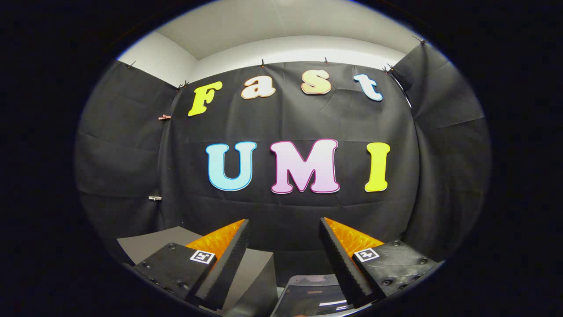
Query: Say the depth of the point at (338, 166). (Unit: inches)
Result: About 28.9 in.
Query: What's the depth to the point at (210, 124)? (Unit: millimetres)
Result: Estimated at 845 mm.
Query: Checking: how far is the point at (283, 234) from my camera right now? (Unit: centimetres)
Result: Maybe 71.4 cm.
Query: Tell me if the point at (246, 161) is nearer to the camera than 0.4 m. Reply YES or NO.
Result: NO
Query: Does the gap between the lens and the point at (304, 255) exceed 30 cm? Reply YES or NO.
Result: YES
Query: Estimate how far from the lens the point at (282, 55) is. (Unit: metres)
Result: It's about 0.891 m away.
